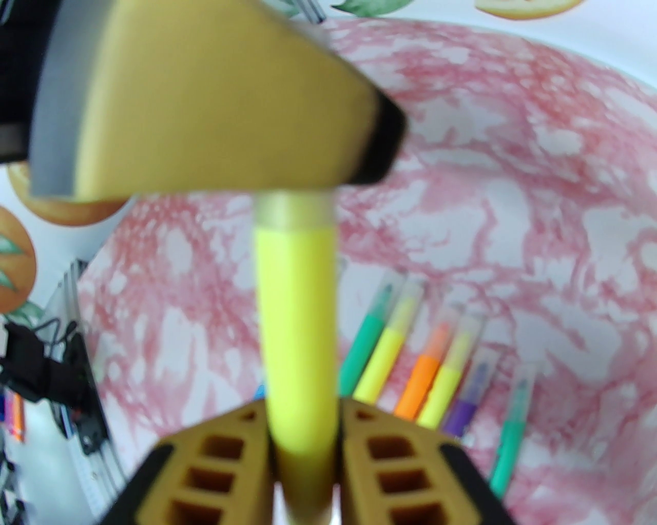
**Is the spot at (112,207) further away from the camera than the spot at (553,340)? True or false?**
true

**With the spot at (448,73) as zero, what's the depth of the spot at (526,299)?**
-5.5 in

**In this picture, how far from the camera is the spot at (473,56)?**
12.8 in

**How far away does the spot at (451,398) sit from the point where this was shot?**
7.1 in

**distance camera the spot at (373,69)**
15.6 in

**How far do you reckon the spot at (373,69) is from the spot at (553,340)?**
14.8 in

